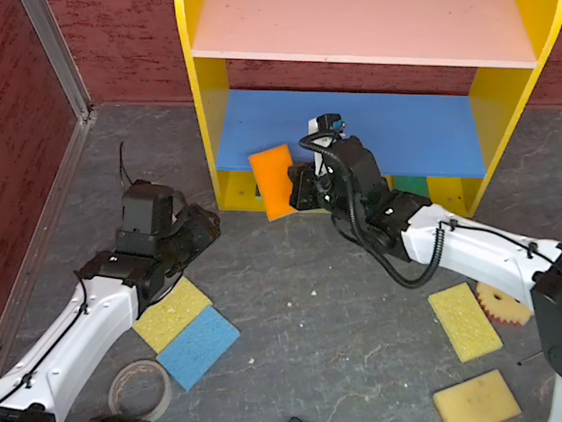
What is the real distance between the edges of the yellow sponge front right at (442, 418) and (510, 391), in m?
0.117
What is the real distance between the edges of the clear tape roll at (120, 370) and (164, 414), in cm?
10.4
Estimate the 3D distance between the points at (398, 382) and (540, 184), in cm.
53.4
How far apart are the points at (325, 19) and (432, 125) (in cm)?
33.6
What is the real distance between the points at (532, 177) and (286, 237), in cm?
54.7
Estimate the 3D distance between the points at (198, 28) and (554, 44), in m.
0.506
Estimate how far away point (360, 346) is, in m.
0.877
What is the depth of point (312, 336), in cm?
89.0
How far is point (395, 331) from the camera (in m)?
0.895
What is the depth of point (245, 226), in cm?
103.3
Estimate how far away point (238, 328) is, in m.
0.892
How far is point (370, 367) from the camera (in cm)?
85.5
